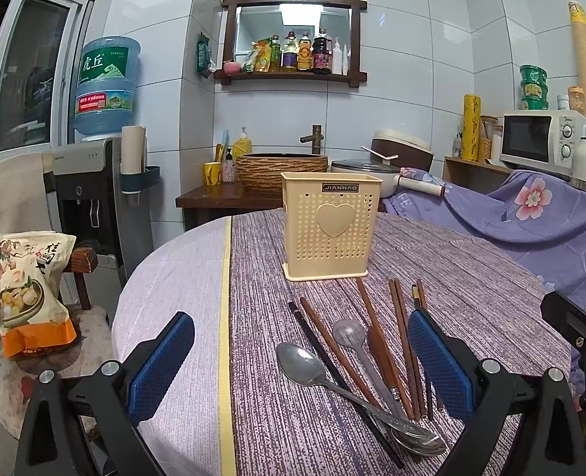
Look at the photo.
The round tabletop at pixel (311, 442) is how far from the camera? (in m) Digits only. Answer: 0.158
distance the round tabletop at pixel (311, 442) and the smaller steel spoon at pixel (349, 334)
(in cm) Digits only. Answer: 12.9
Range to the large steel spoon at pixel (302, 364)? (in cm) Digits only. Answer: 22.0
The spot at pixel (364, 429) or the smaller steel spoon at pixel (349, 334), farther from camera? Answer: smaller steel spoon at pixel (349, 334)
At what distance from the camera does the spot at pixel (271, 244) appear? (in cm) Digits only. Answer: 53.5
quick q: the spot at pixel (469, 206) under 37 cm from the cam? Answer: No
